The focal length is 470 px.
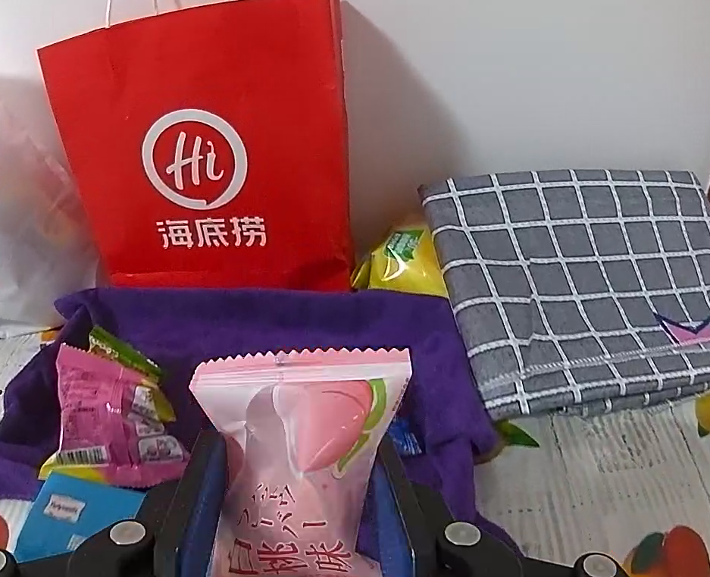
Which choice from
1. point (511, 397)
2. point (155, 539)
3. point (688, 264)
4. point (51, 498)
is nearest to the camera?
point (155, 539)

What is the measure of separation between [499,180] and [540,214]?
5.0 cm

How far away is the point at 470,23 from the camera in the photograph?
371 mm

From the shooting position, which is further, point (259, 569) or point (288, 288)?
point (288, 288)

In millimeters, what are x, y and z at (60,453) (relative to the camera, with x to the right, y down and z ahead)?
(-180, 100, 232)

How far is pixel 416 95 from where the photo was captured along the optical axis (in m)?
0.414

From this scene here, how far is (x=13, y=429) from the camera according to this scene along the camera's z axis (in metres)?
0.266

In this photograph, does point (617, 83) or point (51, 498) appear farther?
point (617, 83)

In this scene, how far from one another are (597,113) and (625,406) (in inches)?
11.41

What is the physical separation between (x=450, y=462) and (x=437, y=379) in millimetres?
69

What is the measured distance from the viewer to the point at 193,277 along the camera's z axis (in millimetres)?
397

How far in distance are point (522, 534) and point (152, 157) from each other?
37.3 cm

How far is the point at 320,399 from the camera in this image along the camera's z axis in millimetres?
98

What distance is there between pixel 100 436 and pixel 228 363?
0.653ft

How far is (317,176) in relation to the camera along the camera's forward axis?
343 millimetres

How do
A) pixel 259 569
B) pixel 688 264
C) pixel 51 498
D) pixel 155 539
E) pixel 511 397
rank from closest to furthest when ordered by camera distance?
pixel 155 539 → pixel 259 569 → pixel 51 498 → pixel 511 397 → pixel 688 264

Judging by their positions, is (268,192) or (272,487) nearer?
(272,487)

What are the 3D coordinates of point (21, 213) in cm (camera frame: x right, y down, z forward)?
(-29.2, -7.4, 33.4)

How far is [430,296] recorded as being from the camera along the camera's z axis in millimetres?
383

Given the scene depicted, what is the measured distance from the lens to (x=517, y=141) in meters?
0.437

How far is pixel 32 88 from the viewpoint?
1.220 ft

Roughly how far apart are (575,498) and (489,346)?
0.417 ft

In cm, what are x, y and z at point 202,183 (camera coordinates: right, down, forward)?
(-11.6, -8.3, 34.2)
